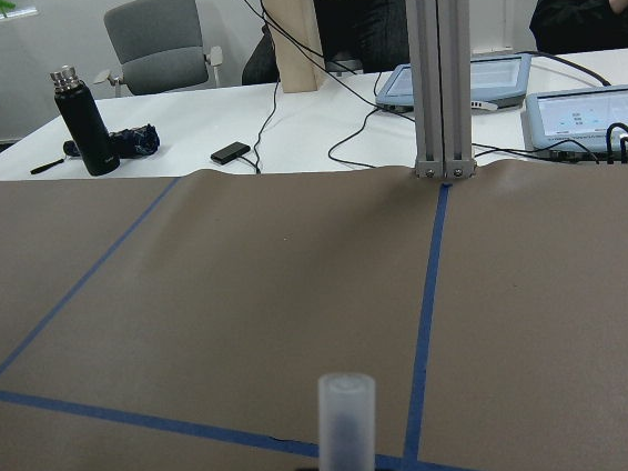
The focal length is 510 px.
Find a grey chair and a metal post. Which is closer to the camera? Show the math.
Grey chair: at (157, 47), depth ~ 252.7 cm
Metal post: at (442, 69), depth ~ 55.3 cm
Compare the depths: 55.3 < 252.7
Closer to the camera: metal post
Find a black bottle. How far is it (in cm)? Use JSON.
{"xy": [85, 122], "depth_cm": 106.1}
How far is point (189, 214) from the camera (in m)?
0.686
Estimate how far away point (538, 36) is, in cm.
149.8
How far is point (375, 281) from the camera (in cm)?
50.2
